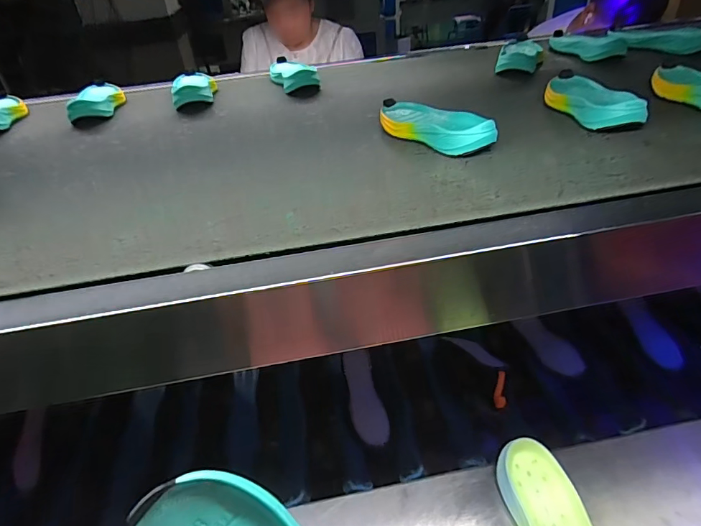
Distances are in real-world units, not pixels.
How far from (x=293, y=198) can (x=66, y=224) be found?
10.24 inches

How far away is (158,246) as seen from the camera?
1.391 ft

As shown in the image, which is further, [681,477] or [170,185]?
[681,477]

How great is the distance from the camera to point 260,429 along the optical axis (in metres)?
0.81

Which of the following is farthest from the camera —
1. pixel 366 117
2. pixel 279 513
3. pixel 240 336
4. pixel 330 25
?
pixel 330 25

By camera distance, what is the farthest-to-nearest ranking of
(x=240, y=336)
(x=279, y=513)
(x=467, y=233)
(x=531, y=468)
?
(x=240, y=336) → (x=531, y=468) → (x=467, y=233) → (x=279, y=513)

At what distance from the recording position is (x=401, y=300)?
0.79 m

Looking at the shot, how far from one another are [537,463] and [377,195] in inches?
17.77

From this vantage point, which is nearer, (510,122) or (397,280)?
(510,122)

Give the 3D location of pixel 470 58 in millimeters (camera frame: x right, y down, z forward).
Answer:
(263, -449, 923)

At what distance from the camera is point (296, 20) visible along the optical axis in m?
1.43

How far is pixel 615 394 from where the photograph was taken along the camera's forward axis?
78.4 cm

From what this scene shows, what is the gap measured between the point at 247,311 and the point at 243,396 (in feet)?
0.62

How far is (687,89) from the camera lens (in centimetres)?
62.4

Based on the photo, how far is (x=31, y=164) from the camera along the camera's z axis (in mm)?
641

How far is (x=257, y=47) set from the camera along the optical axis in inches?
58.60

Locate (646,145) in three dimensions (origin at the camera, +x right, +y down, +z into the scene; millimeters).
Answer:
(365, -145, 520)

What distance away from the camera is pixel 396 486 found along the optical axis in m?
0.62

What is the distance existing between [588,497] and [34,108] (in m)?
1.21

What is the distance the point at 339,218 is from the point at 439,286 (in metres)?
0.40

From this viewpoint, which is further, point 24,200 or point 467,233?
point 24,200

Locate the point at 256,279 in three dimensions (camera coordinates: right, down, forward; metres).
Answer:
(-0.080, 0.014, 0.360)

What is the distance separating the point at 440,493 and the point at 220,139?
62.4 centimetres
